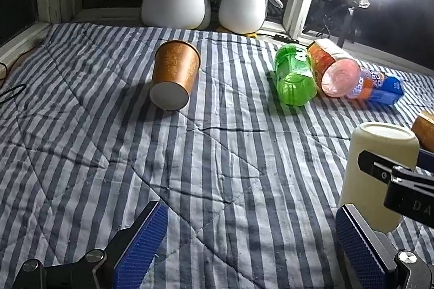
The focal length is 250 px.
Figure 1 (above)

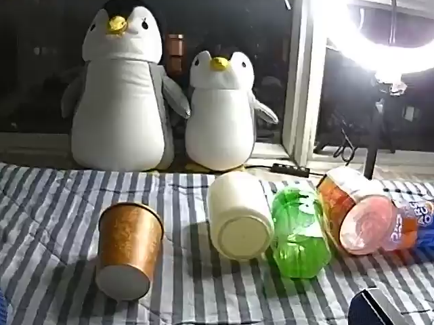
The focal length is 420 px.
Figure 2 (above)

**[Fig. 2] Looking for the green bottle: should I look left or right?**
right

